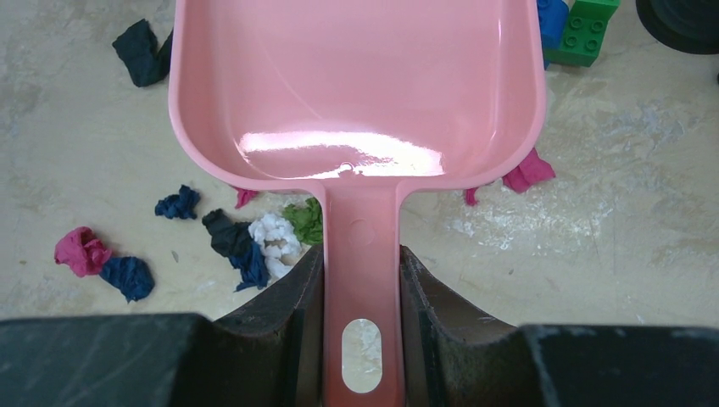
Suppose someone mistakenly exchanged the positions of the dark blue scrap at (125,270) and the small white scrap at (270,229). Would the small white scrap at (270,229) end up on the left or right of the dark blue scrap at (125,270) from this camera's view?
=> Left
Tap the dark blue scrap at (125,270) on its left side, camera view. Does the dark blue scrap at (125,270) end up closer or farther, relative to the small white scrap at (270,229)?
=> Closer
